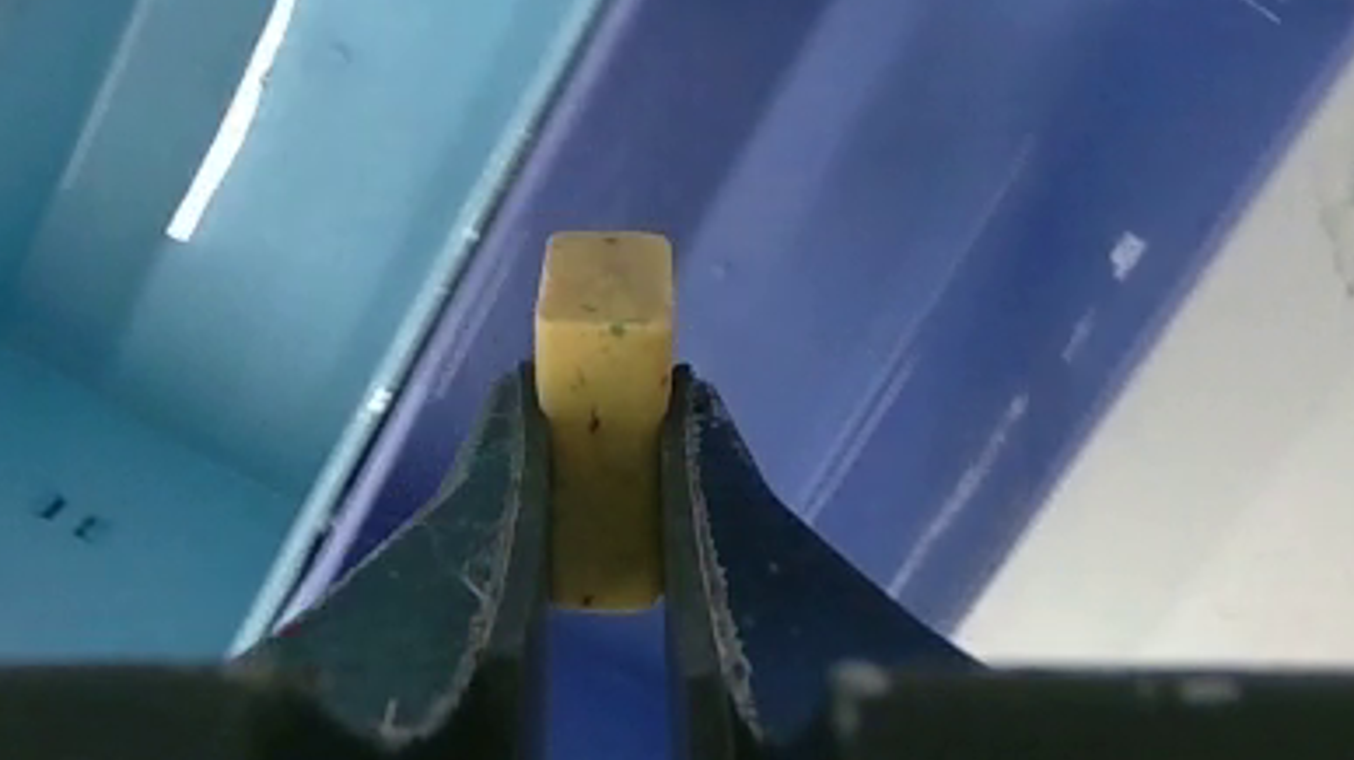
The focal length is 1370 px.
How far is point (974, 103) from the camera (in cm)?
21.8
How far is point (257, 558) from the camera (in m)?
0.23
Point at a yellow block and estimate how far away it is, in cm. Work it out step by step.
Position in the image: (603, 397)
Edges: (603, 232), (603, 611)
Size in the image = 611 - 232 = 379 px
Real size: about 3.8 cm
Depth = focal length * real size / size in the image = 1370 * 3.8 / 379 = 13.7 cm
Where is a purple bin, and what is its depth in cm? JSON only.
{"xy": [1019, 183], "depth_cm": 21.8}
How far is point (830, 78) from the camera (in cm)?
21.9
